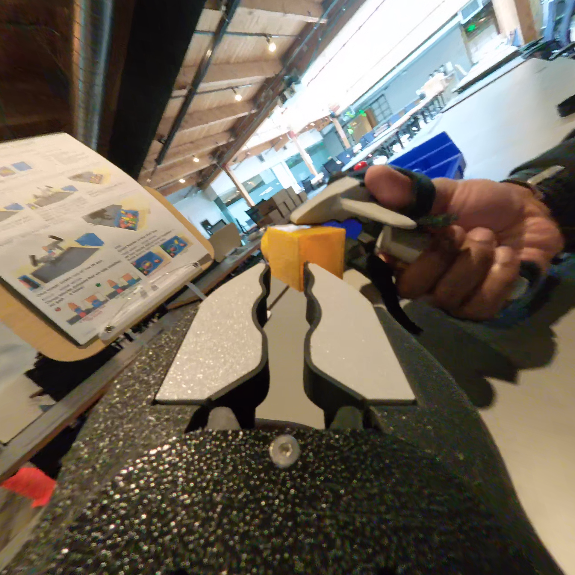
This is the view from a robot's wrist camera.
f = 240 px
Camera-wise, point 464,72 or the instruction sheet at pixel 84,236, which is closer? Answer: The instruction sheet at pixel 84,236
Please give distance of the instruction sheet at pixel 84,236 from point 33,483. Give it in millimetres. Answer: Approximately 3110 millimeters
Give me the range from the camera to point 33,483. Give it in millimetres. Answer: Approximately 2127 millimeters
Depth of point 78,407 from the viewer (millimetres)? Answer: Approximately 1225 millimeters
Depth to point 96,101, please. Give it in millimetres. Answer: Approximately 2301 millimeters
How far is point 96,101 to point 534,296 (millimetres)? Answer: Approximately 3415 millimeters
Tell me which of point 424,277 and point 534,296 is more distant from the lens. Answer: Point 534,296
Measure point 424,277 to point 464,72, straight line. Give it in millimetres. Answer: Approximately 7022 millimeters
